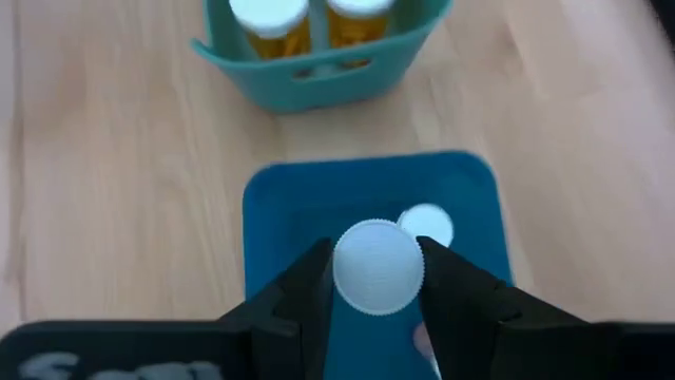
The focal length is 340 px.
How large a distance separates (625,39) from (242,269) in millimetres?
333

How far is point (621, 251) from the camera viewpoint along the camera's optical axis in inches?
8.80

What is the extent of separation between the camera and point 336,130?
246 mm

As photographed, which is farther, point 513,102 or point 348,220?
point 513,102

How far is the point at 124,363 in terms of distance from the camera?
35mm

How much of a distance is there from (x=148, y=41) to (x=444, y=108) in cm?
23.5

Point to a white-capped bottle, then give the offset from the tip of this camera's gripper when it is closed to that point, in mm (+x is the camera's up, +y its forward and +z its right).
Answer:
[379, 267], offset (-2, -16, 0)

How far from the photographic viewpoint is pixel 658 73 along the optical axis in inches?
9.98

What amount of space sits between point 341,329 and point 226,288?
0.08 metres

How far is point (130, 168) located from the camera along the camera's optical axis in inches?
9.52

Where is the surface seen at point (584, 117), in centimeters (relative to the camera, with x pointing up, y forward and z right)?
(5.4, 24.6, 17.9)

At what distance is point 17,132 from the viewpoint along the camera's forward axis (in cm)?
24.9

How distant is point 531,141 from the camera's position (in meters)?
0.24

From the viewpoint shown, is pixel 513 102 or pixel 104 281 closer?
pixel 104 281

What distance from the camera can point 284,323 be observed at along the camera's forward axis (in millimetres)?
55

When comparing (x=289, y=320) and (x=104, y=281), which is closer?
(x=289, y=320)

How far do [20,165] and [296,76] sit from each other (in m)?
0.22

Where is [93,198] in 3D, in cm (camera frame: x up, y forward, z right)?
(-0.5, 23.7, -17.2)
